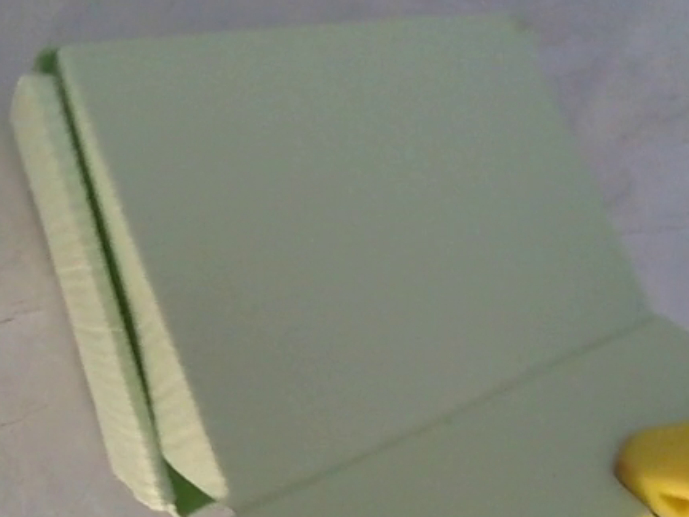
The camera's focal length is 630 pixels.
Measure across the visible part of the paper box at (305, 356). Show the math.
True span ≈ 15.7 cm
Edges: (98, 411), (631, 271)
Span in the image = √((631 − 98)² + (411 − 271)²) = 551 px
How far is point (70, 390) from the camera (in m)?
0.174
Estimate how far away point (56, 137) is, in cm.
13.4
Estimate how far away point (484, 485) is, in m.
0.132
